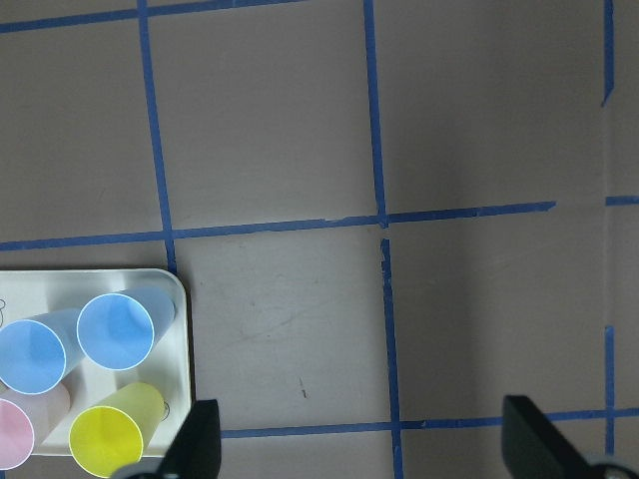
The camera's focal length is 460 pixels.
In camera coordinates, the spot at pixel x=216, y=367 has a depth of 53cm.
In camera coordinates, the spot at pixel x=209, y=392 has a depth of 54cm.
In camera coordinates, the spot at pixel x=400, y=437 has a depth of 53cm.
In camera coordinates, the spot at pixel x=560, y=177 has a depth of 49cm.
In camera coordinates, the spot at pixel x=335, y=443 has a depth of 54cm.
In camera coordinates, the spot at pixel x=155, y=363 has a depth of 53cm.
